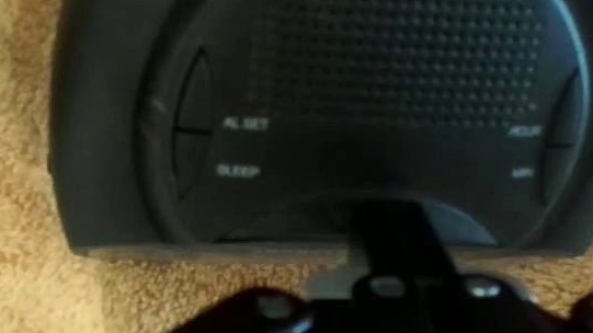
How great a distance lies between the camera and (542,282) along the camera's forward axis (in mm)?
231

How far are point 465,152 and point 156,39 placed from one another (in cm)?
7.2

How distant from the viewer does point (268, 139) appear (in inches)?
6.75

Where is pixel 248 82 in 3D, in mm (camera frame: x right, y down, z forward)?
(-10, -17, 166)

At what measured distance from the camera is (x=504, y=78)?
17.4cm

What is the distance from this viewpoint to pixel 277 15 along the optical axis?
0.163 m

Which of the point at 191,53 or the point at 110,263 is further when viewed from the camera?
the point at 110,263

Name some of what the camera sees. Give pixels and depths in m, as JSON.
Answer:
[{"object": "box", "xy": [358, 47], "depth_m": 0.167}]

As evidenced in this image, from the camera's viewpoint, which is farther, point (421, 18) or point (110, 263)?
point (110, 263)

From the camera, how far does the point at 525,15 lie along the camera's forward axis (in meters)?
0.170

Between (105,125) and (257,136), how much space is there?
0.032 metres

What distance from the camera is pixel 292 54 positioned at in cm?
16.6

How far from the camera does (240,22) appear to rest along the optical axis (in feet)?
0.531

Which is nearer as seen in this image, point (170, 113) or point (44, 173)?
point (170, 113)

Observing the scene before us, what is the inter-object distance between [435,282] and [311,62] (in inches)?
2.16

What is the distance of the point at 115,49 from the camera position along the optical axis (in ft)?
0.532

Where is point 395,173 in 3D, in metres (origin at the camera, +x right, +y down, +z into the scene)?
(0.022, 0.002, 0.180)
